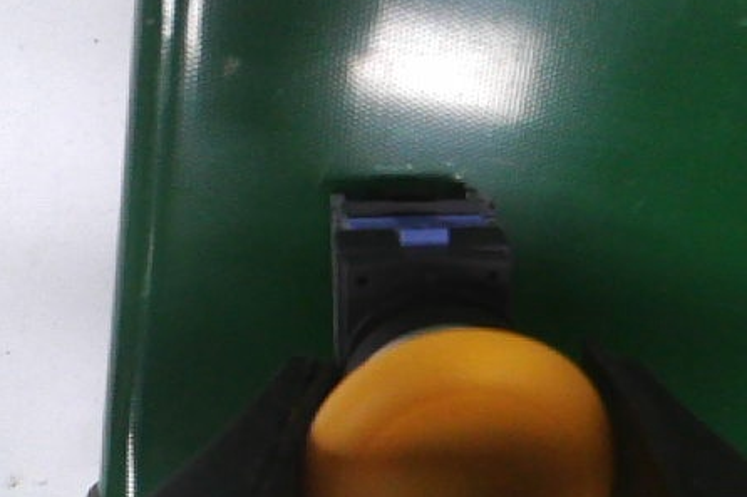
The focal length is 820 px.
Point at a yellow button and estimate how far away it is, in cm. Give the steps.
Position in the image: (461, 447)
Edge pixels: (307, 473), (612, 473)
Apparent size = 612 - 307 = 305 px
True size: about 3.7 cm
Distance = focal length * true size / apparent size = 820 * 3.7 / 305 = 9.9 cm
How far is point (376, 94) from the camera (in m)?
0.163
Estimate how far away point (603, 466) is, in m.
0.102
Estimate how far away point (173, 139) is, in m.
0.160
